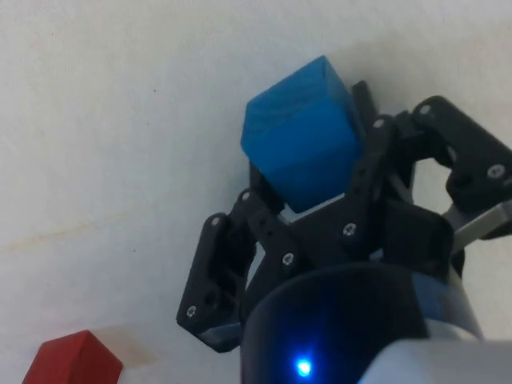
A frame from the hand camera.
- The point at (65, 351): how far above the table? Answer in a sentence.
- Relative to the table, the height of the point at (65, 351) is 1.6 cm.
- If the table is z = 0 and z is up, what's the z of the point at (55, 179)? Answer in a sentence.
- Relative to the table, the height of the point at (55, 179) is 0.0 cm.
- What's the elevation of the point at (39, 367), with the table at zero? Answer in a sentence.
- Relative to the table, the height of the point at (39, 367) is 2.5 cm.
